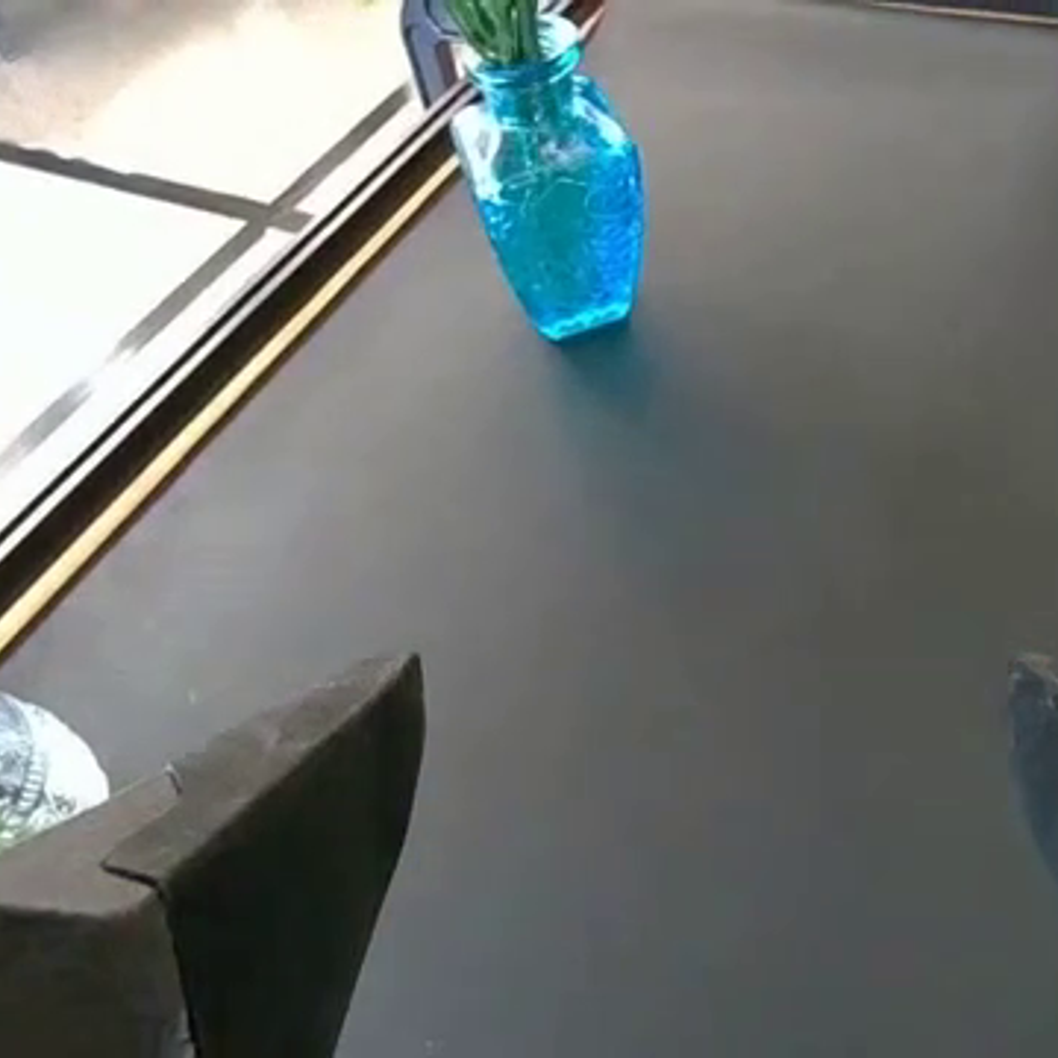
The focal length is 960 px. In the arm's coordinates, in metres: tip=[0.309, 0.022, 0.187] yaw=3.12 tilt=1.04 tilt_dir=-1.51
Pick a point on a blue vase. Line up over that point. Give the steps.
Blue vase: at (545, 145)
Going straight down, the gripper lands: below the picture
Offset right in the picture ~ -0.061 m
Offset up in the picture ~ 0.305 m
Picture right, in the arm's axes = (cos(yaw), sin(yaw)) = (cos(3.12), sin(3.12)) = (-1.000, 0.022)
Picture up, in the arm's axes = (-sin(yaw), cos(yaw)) = (-0.022, -1.000)
Move = offset right * picture right + offset up * picture up = -0.061 * (-1.000, 0.022) + 0.305 * (-0.022, -1.000) = (0.054, -0.306) m
New position = tip + move = (0.309, 0.022) + (0.054, -0.306) = (0.363, -0.284) m
Distance to move = sqrt(0.054**2 + (-0.306)**2) = 0.311 m
Already lined up (within 0.02 m)? 0.311 >= 0.02, so no
